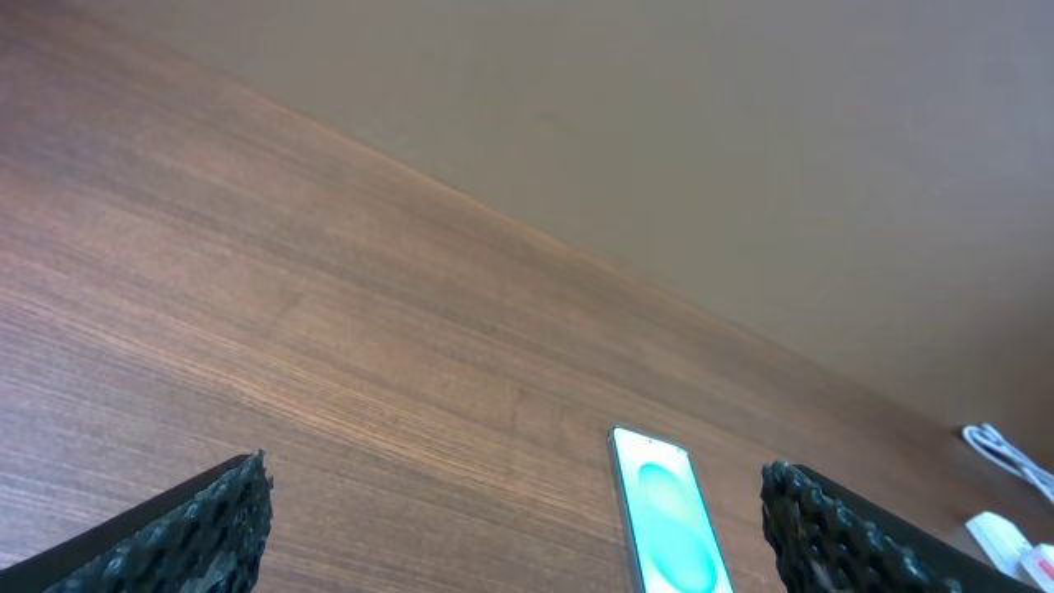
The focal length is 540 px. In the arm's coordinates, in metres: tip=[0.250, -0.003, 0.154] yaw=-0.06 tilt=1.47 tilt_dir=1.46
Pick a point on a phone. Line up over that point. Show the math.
Phone: pixel (676, 552)
Where the gripper would land: below the picture
Gap right in the picture ≈ 0.186 m
Gap up in the picture ≈ 0.128 m
Picture right, in the arm's axes = (cos(yaw), sin(yaw)) = (cos(-0.06), sin(-0.06)) = (0.998, -0.060)
Picture up, in the arm's axes = (-sin(yaw), cos(yaw)) = (0.060, 0.998)
Move = gap right × picture right + gap up × picture up = 0.186 × (0.998, -0.060) + 0.128 × (0.060, 0.998) = (0.193, 0.117) m
Goal = tip + move = (0.250, -0.003) + (0.193, 0.117) = (0.443, 0.114) m
Length of the move = √(0.193² + 0.117²) = 0.226 m
Already lined up (within 0.02 m)? 0.226 ≥ 0.02, so no
